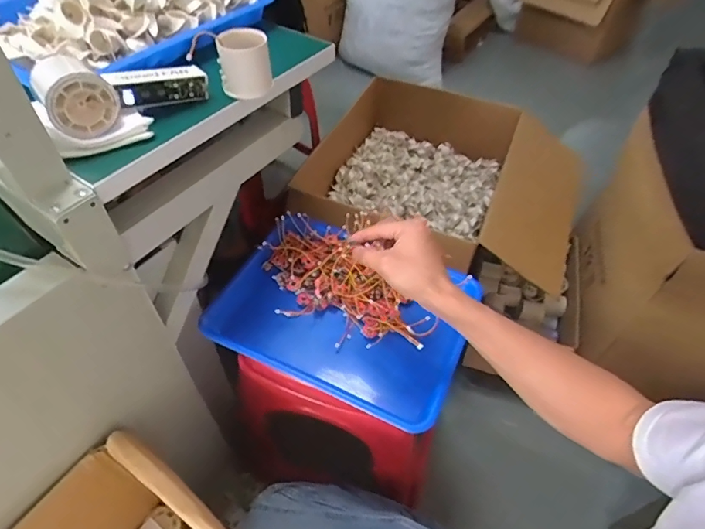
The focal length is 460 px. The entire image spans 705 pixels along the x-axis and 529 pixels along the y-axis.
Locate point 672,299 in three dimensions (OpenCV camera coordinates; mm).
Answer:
(534, 59, 768)

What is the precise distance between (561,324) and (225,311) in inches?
34.53

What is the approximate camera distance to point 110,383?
1.840ft

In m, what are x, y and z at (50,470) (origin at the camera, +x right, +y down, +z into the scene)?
(-0.361, 0.246, 0.551)

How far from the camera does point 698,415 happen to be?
0.358 m

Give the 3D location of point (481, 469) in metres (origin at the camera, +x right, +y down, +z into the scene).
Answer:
(0.294, 0.468, 1.052)

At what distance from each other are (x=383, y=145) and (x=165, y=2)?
2.852 feet

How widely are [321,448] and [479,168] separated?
86.0 cm

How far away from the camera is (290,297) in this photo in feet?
2.224

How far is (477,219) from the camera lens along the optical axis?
1.143 m

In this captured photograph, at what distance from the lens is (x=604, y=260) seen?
1.004 metres

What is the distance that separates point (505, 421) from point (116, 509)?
0.777 m

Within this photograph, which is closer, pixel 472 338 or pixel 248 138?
pixel 472 338

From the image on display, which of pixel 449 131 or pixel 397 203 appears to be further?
pixel 449 131

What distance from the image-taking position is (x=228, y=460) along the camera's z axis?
0.865 meters

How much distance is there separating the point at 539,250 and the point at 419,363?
112.1cm

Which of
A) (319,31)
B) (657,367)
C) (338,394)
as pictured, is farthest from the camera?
(319,31)

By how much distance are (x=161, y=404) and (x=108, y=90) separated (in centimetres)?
41.2

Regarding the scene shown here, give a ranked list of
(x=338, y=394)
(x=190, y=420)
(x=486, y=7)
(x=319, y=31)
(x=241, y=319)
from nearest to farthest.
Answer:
(x=338, y=394) < (x=241, y=319) < (x=190, y=420) < (x=319, y=31) < (x=486, y=7)

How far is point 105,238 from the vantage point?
0.416 m

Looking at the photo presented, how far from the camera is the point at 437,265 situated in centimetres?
48.9

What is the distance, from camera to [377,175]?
1.274 meters

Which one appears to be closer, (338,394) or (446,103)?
(338,394)
